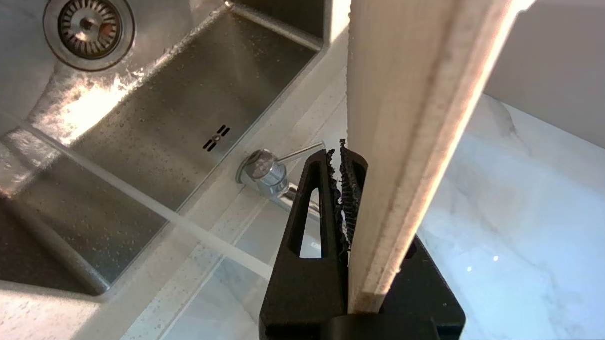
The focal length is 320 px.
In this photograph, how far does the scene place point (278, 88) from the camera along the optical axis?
53.7 cm

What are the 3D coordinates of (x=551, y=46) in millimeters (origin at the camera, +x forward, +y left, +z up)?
(532, -423, 211)

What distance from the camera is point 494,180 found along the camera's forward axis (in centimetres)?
59.2

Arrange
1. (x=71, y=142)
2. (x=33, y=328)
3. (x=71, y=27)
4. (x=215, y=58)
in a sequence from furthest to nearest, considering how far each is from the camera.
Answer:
(x=215, y=58) → (x=71, y=142) → (x=71, y=27) → (x=33, y=328)

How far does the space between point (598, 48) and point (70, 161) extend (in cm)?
81.9

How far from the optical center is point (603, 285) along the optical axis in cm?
49.6

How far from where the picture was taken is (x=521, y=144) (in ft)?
2.051

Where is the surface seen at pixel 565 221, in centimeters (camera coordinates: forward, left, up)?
(54.8, -46.2, -9.1)

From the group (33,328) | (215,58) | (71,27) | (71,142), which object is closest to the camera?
(33,328)

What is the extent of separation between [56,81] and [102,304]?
289 mm

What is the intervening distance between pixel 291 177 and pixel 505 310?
40.0 cm

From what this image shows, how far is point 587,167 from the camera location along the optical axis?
59.4 centimetres

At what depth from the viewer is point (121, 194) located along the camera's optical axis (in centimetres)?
45.2

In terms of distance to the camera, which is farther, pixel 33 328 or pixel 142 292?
pixel 142 292

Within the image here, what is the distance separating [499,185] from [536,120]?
0.609ft

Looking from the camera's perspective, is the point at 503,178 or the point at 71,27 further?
the point at 503,178

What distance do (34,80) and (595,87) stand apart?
84.1cm

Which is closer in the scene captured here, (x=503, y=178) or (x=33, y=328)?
(x=33, y=328)

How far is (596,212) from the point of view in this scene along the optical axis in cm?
55.3

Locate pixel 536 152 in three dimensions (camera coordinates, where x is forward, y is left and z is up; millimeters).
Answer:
(615, -458, 35)

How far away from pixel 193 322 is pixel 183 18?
0.484 meters

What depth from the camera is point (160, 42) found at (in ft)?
1.716

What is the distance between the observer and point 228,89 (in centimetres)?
53.0
